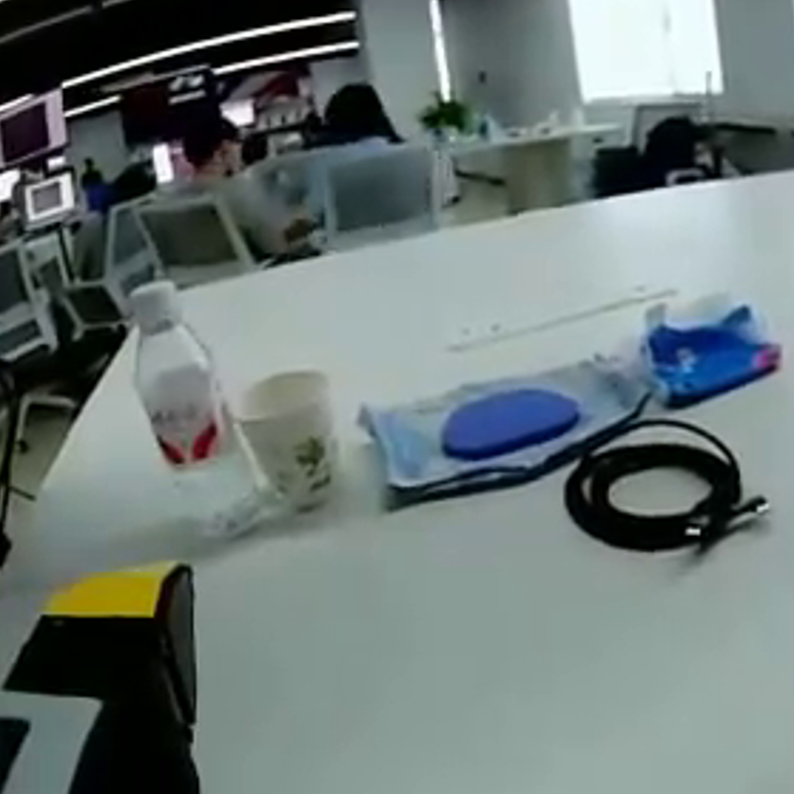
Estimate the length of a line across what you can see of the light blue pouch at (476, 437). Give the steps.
Actual span ≈ 20.7 cm
Opposite edges: (381, 459), (650, 397)
Span in the image = √((650 − 381)² + (459 − 397)²) = 276 px
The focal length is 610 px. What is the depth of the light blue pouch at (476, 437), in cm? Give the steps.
Distance from the camera = focal length × actual span / span in the image = 610 × 20.7 / 276 = 45.8 cm
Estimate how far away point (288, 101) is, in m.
5.70
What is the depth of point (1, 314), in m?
1.95
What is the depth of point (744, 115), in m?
3.08
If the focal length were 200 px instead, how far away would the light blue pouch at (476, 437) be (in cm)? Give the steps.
Distance from the camera = focal length × actual span / span in the image = 200 × 20.7 / 276 = 15.0 cm
